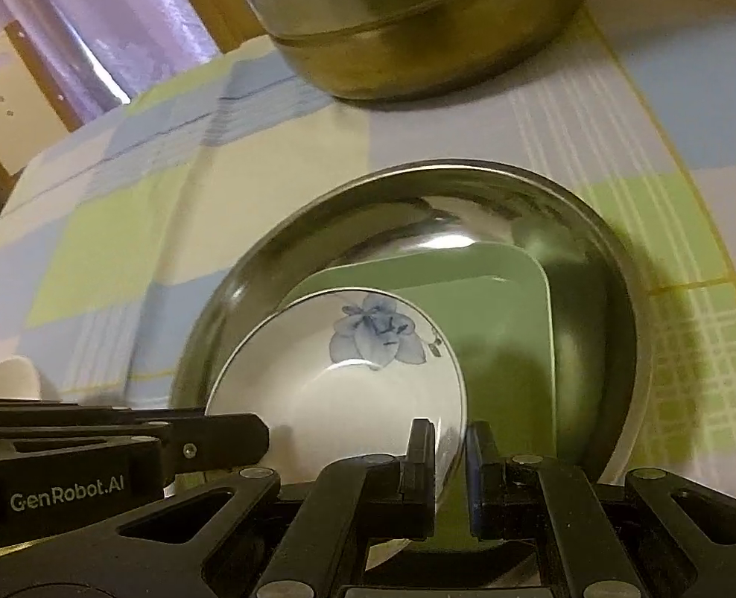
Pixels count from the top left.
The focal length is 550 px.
Is the camera more than 6.1 in away from the point at (343, 233)? Return JSON.

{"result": true}

Which one is farther, camera-wise: the point at (109, 242) or the point at (568, 110)? Return JSON.

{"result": "point at (109, 242)"}

Could you estimate how far the point at (316, 239) is from the camera (inches)? A rough figure will do. Return JSON.

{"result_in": 11}

distance from the point at (343, 233) to the point at (59, 75) (inches)? A rough figure will do. Return JSON.

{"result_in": 61}

How far into the scene is the point at (256, 316), counting from the camera (inches)? A rough figure will do. Return JSON.

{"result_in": 11}

Compared with the point at (59, 75), is the point at (573, 535) closer to the camera? Return JSON.

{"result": true}

